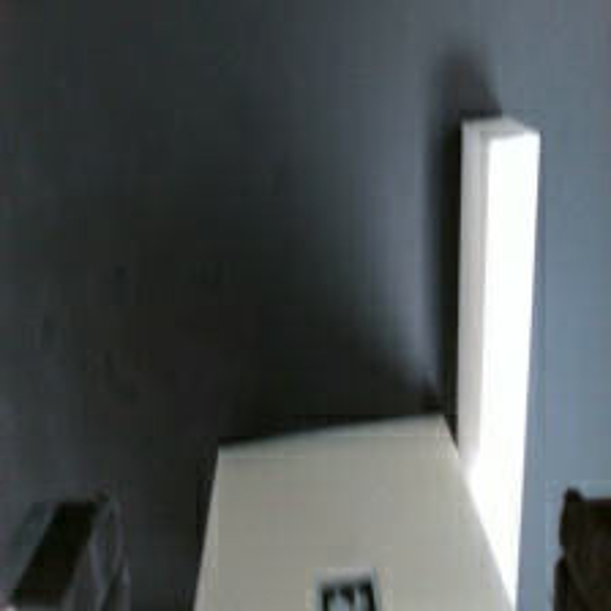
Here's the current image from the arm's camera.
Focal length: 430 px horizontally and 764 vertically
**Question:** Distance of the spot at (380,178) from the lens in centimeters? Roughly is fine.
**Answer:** 21

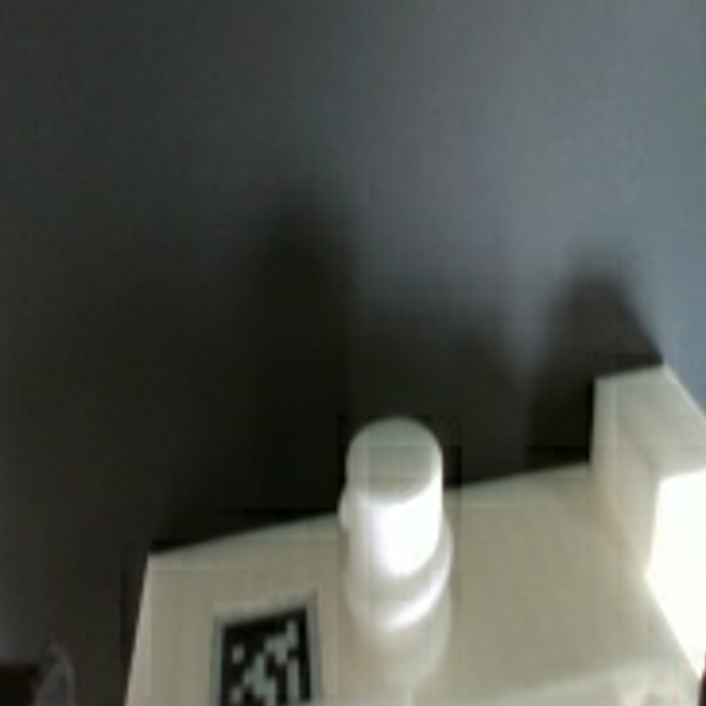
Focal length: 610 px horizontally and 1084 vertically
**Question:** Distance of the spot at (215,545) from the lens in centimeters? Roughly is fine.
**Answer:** 16

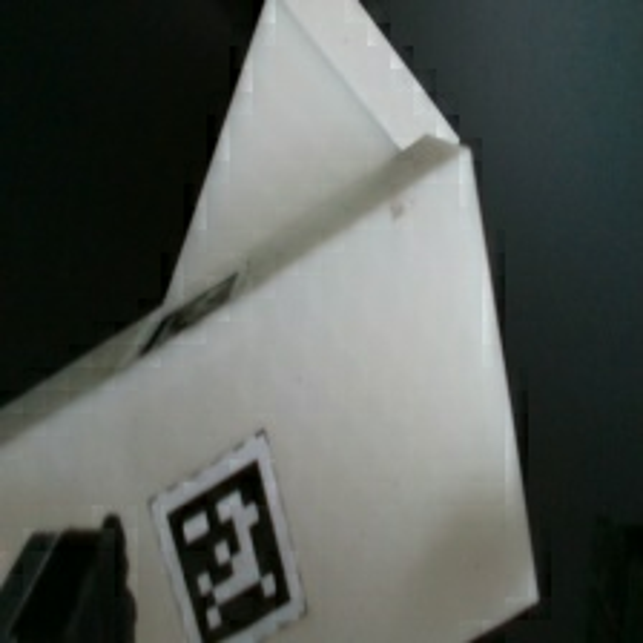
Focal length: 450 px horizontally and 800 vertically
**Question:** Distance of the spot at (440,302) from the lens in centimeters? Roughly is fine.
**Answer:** 9

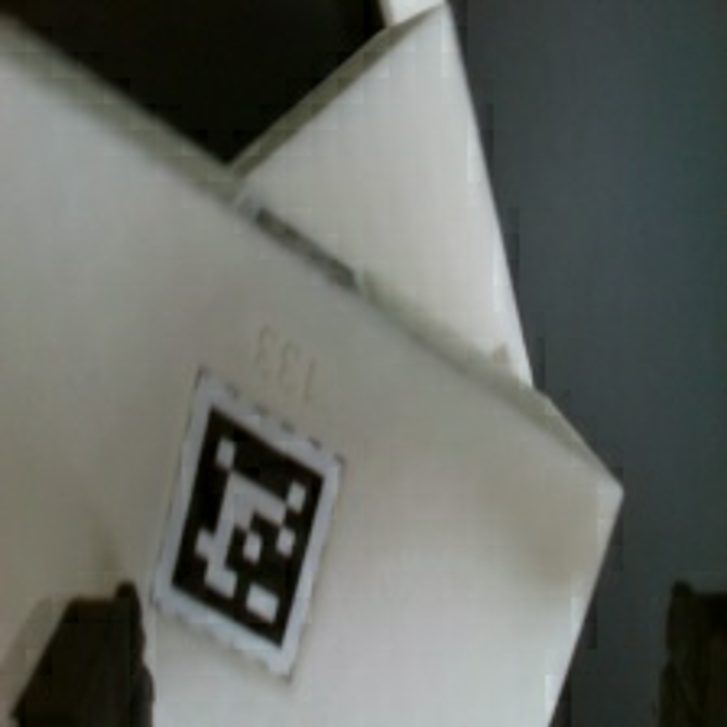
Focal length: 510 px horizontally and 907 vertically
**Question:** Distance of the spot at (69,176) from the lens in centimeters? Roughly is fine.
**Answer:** 8

